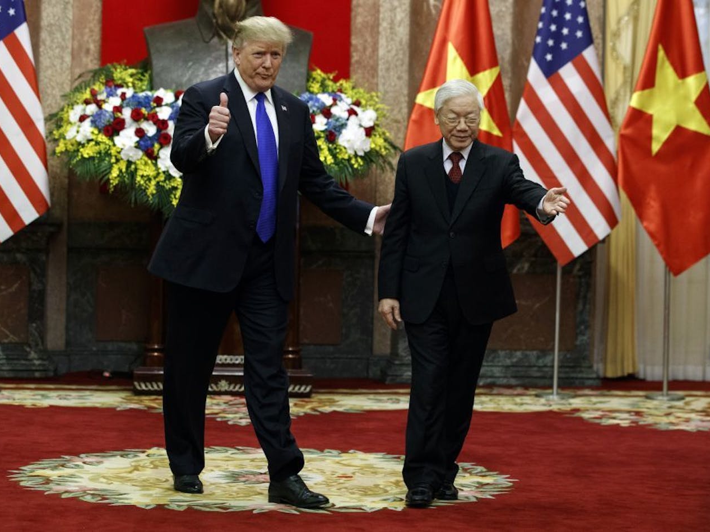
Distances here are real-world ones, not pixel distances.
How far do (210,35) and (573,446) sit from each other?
218 inches

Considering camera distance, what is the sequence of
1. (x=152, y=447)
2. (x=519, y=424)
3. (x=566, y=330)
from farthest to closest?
(x=566, y=330)
(x=519, y=424)
(x=152, y=447)

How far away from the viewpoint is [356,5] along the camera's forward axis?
18.6 m

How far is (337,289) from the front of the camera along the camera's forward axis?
60.7 ft

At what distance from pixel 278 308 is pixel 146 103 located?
6364 millimetres

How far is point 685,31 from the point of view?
53.9 feet

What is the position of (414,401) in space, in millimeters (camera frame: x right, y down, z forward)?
(214, 489, 9196)

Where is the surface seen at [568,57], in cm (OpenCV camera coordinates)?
(137, -134, 1635)

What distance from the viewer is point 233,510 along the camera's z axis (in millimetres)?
8702

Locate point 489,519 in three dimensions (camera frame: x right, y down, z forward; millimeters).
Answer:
(455, 858, 8642)

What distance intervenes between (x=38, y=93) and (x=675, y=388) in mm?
5227

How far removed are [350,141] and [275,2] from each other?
2987 mm

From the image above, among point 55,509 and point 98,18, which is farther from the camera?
point 98,18

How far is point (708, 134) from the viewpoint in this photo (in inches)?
639

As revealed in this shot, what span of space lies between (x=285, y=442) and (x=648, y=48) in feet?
26.2

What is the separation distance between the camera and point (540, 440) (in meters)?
12.7

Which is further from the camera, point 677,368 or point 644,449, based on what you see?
point 677,368

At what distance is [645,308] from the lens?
63.5 ft

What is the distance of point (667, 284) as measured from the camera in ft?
54.7

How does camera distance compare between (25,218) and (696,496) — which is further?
(25,218)

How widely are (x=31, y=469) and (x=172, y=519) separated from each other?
6.68 ft

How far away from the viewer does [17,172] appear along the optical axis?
51.6 ft

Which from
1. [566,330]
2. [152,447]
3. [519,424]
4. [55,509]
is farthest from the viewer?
[566,330]
